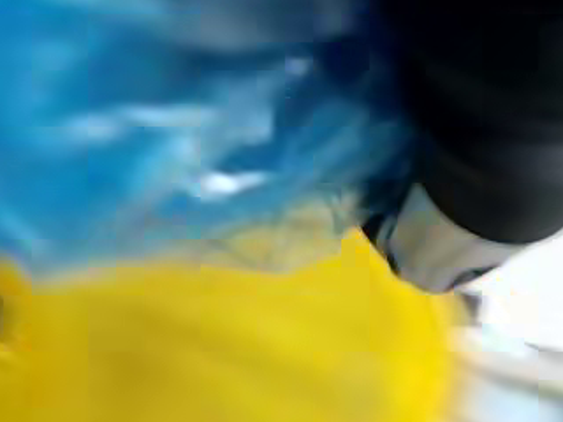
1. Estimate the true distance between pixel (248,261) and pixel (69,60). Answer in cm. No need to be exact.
~5 cm
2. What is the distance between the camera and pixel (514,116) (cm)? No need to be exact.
~6 cm
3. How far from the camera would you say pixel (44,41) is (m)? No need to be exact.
~0.07 m
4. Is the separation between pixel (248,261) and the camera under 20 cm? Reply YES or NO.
YES
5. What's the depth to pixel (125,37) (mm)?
~67 mm
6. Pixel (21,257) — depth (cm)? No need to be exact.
~9 cm
